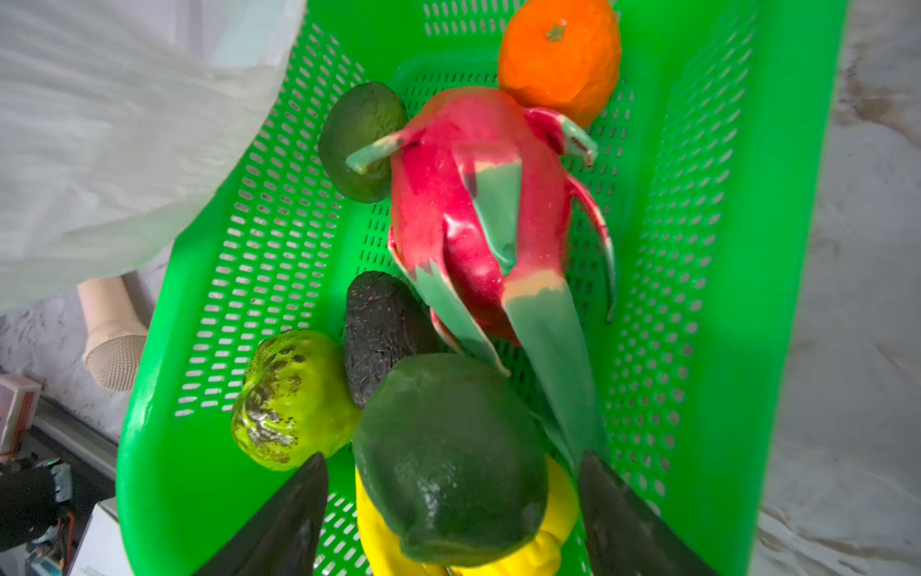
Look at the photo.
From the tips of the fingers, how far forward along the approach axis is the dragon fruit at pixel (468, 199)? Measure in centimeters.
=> Roughly 6.4 centimeters
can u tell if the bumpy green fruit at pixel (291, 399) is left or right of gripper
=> Left
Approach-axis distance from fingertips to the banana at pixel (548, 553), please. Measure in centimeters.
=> Roughly 0.7 centimeters
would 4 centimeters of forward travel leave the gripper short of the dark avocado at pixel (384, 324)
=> Yes
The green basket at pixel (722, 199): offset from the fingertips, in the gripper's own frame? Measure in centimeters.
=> Right 9.3 centimeters; up 6.2 centimeters; forward 4.7 centimeters
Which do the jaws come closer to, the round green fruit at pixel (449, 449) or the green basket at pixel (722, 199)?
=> The round green fruit
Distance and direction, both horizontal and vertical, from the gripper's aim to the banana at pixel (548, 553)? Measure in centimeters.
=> Right 3.9 centimeters; down 5.8 centimeters
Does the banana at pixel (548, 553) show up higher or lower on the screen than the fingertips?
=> Lower
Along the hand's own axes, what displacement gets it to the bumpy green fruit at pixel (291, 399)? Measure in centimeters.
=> Left 8.0 centimeters; down 3.4 centimeters; forward 6.1 centimeters
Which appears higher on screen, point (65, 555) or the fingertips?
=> The fingertips
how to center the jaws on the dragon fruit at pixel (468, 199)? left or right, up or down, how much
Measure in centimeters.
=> Right 0.7 centimeters; up 5.9 centimeters
